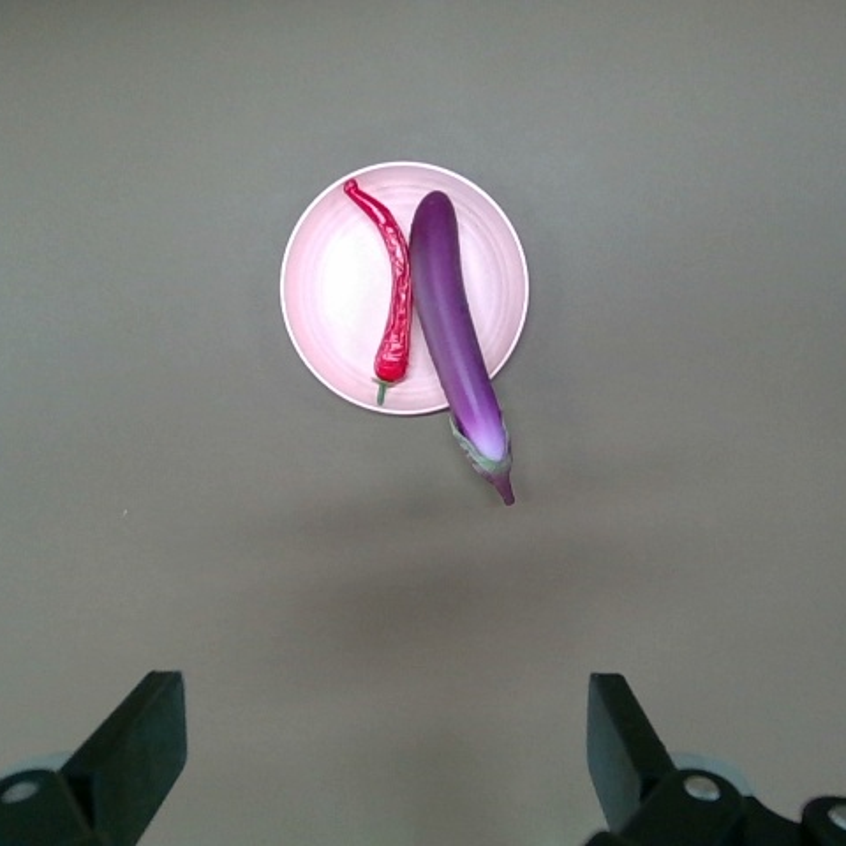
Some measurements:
### Is the purple eggplant seen at 436,256 rightward of where the gripper currently is?
Yes

### Where does the pink plate seen at 333,265 sit, left or right, with respect to the gripper?
Left, I think.

### How big a vertical shift, in the gripper frame, aims the gripper at the red chili seen at 393,353?
Jog 0.090 metres up.

### Along the gripper frame's vertical axis, how far is the pink plate seen at 333,265 from where the gripper points?
Should be 0.162 metres up.

